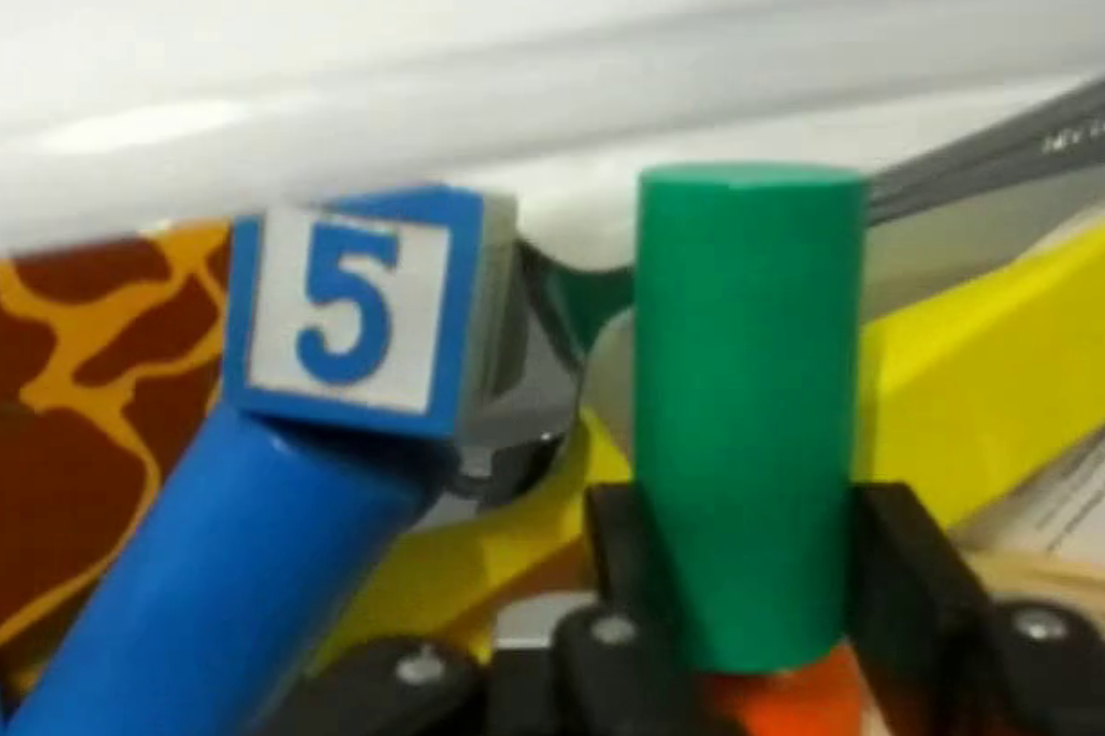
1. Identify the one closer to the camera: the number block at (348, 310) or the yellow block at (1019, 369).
The number block
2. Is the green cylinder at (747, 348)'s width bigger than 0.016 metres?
Yes
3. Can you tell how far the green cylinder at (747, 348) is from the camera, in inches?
6.1 inches
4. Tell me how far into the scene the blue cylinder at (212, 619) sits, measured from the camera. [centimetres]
16.8 centimetres
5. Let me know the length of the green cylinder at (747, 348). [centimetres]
6.2 centimetres
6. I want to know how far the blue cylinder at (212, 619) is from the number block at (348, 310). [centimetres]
4.4 centimetres
